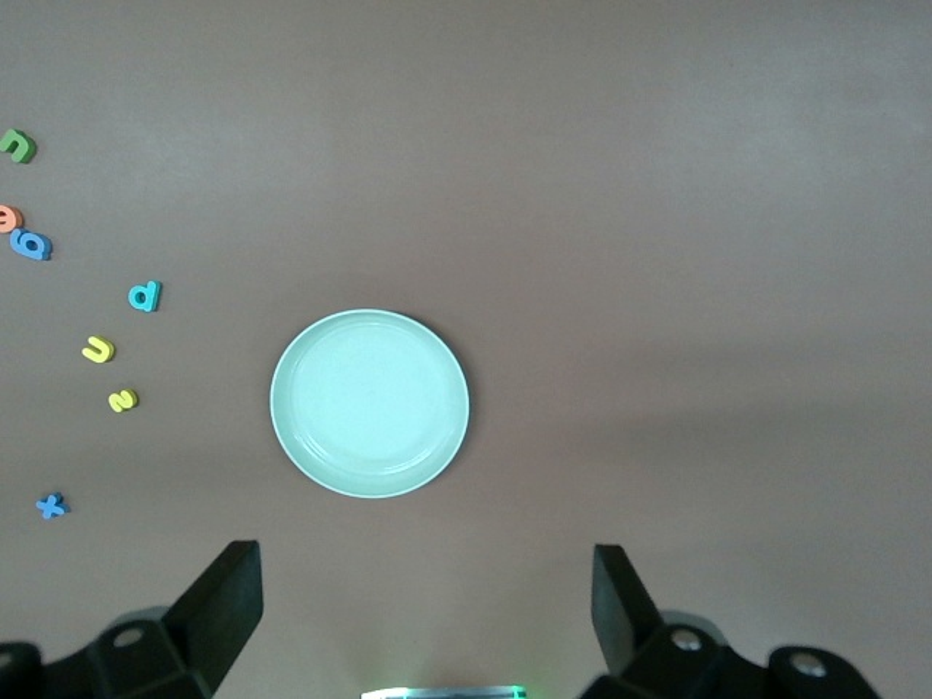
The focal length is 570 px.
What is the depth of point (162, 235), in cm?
55.3
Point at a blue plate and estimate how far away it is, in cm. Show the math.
Position in the image: (370, 396)
Edges: (271, 403), (468, 403)
Apparent size = 468 - 271 = 197 px
Physical size ~ 19.8 cm
Depth = focal length * physical size / apparent size = 570 * 19.8 / 197 = 57.3 cm
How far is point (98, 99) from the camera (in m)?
0.526
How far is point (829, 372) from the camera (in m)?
0.582
